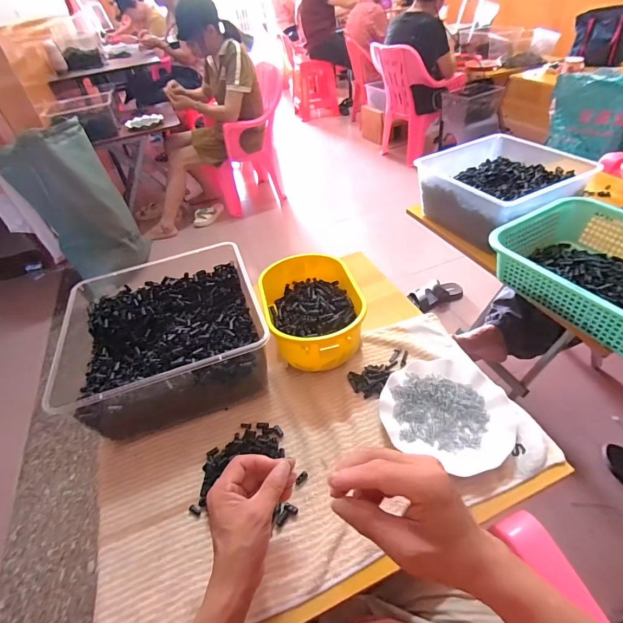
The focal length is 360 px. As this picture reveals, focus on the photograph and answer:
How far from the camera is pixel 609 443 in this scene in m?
0.912

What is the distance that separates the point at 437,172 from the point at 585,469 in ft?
2.724

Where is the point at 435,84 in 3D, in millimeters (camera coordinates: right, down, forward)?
(730, -1340, 2146)

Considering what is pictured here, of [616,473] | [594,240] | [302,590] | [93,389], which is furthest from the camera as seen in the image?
[616,473]

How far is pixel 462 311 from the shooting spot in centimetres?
140.1

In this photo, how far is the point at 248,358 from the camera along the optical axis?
0.539 meters

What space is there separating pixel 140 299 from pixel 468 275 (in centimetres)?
124.0

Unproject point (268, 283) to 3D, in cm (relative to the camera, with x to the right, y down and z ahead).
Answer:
(-8.4, -5.5, 71.2)

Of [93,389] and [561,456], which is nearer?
[561,456]

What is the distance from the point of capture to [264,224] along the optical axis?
2.179 meters

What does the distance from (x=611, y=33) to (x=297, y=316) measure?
2.427m

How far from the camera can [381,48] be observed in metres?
2.159

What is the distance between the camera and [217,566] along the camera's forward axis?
34.7cm

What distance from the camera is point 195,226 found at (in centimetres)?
219.5

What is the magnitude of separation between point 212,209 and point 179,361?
190.1 centimetres

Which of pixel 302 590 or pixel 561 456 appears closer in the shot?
pixel 302 590

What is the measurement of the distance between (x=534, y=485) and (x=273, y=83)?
220.7cm

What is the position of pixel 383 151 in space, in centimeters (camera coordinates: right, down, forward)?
(53.3, -118.0, 268.2)

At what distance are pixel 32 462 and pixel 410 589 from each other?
1176 mm

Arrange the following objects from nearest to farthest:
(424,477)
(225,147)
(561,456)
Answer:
1. (424,477)
2. (561,456)
3. (225,147)

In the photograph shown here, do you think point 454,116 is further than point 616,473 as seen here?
Yes

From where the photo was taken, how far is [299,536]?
1.473ft

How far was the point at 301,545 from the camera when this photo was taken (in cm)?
44.1
